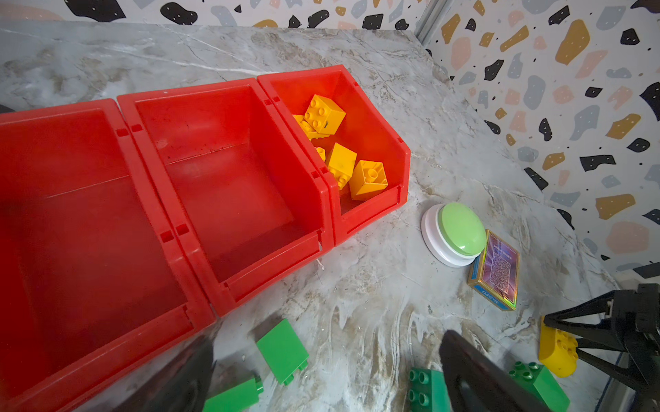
[request] A person stands across from the camera looking straight at it. To that person, is the green lego at (x=280, y=346) on the left or right side of the small green brick at (x=427, y=393)?
[reply] right
[request] Which side of the photo, top or bottom, should a crop start from so that the green lego at (x=280, y=346) disappears before the yellow brick at (x=367, y=182)?
[reply] bottom
[request] Counting items across the picture from one side, which side, left or right, should you count from for the green lego at (x=280, y=346) to be counted before the small green brick at (x=427, y=393)?
[reply] left
